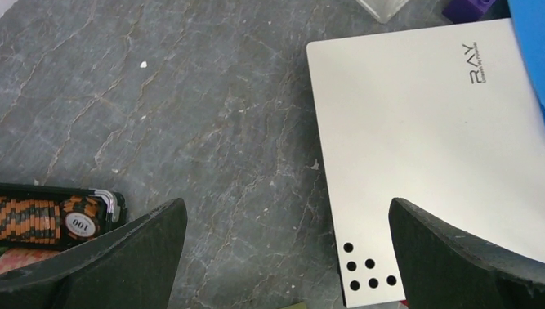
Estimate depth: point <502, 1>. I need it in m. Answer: 0.333 m
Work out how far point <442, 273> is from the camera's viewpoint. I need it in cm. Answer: 9.5 cm
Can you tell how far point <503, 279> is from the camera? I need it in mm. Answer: 67 mm
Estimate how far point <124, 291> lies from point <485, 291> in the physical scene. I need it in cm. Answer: 8.9 cm
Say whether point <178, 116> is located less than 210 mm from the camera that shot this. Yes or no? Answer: no
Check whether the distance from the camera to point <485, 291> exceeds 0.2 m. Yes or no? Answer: no
